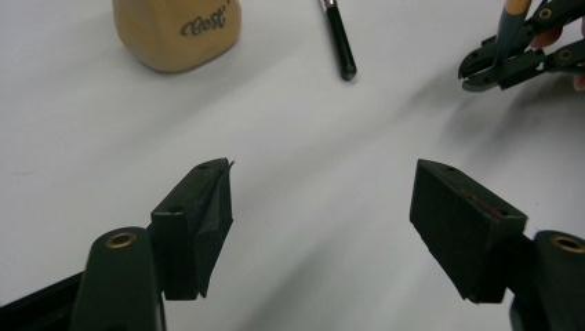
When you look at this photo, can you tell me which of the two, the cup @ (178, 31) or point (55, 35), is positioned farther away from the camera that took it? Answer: point (55, 35)
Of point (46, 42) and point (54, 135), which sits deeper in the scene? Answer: point (46, 42)
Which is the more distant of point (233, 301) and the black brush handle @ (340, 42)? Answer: the black brush handle @ (340, 42)
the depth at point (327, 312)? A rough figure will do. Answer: about 139 millimetres
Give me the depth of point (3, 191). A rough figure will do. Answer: about 154 millimetres
